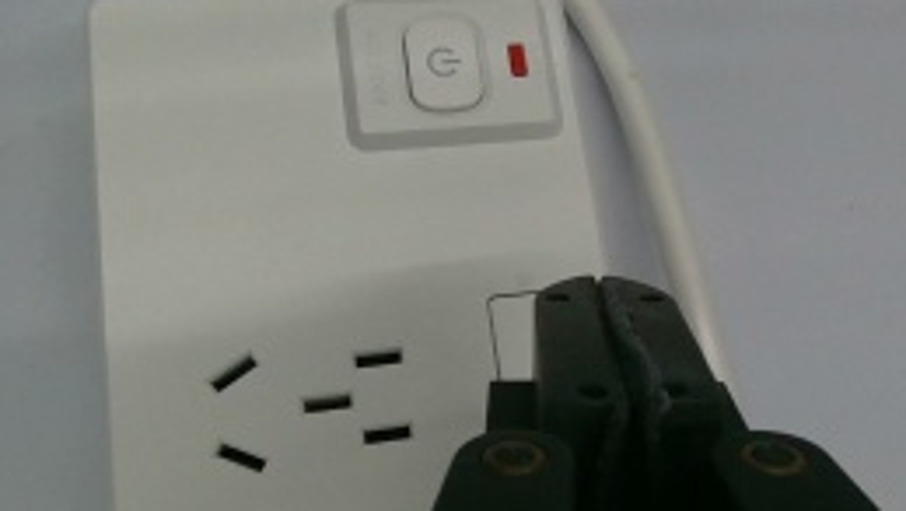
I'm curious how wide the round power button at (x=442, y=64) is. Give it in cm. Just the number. 1.3
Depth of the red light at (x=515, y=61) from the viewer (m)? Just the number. 0.139
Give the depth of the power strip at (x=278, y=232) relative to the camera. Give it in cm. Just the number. 12.8
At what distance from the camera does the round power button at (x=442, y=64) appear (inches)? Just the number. 5.4
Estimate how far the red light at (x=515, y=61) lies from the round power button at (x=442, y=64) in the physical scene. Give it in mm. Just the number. 14
